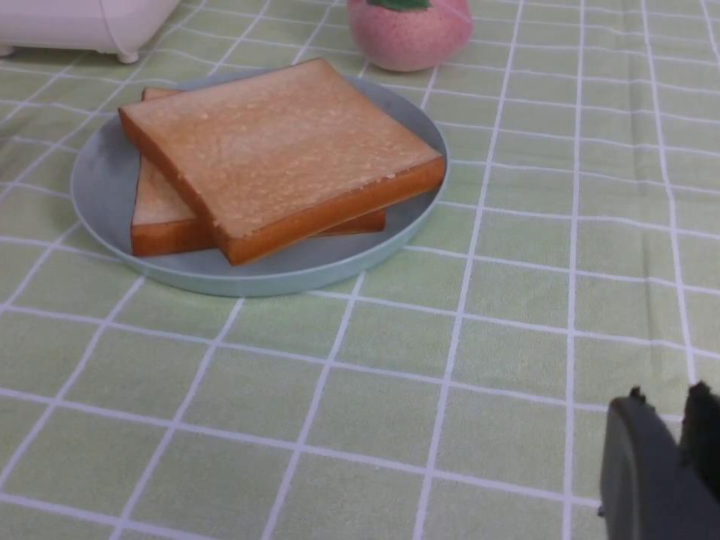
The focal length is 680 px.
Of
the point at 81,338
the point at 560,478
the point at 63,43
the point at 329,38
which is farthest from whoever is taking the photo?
the point at 329,38

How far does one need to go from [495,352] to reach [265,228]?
0.11m

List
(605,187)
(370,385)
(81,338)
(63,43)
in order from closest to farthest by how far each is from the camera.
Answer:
(370,385) < (81,338) < (605,187) < (63,43)

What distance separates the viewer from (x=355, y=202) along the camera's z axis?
12.10 inches

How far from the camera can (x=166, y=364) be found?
0.28 meters

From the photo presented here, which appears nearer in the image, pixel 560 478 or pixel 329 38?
pixel 560 478

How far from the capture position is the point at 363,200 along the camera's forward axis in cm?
30.9

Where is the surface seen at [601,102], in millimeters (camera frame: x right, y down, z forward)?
(153, -106, 426)

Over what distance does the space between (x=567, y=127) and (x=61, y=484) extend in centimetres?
32.3

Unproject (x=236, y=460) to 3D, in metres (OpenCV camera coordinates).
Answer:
(-0.044, 0.068, 0.246)

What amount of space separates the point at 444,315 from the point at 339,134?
0.11m

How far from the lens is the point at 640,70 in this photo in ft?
1.50

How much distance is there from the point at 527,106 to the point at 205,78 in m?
0.20

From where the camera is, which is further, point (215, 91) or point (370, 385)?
point (215, 91)

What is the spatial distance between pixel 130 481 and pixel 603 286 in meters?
0.21

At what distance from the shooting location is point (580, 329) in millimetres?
286

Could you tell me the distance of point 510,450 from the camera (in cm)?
24.4

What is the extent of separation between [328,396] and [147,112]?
17.6 centimetres

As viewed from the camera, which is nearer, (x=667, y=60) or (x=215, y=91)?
(x=215, y=91)

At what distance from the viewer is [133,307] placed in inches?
11.93

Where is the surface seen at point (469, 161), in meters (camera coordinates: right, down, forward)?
(0.062, -0.061, 0.382)

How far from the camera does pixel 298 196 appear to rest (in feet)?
0.99

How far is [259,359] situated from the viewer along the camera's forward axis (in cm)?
28.0
